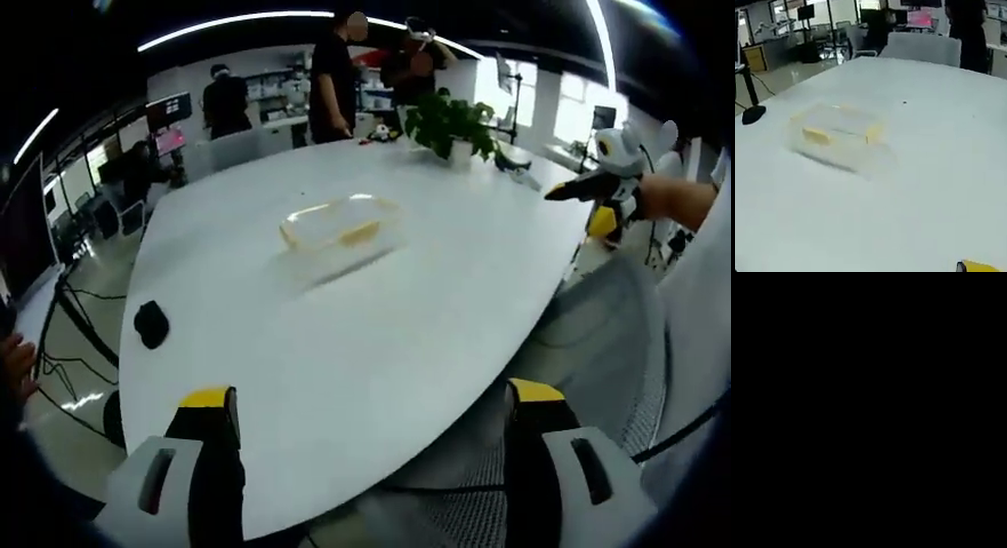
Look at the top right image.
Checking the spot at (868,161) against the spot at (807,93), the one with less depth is the spot at (868,161).
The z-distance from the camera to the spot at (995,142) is 46.3 centimeters.
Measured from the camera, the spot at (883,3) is 467.7 centimeters away.
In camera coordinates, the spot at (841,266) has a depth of 23.8 centimeters.
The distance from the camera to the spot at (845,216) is 30.8 centimeters.
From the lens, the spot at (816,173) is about 39.3 centimeters away.
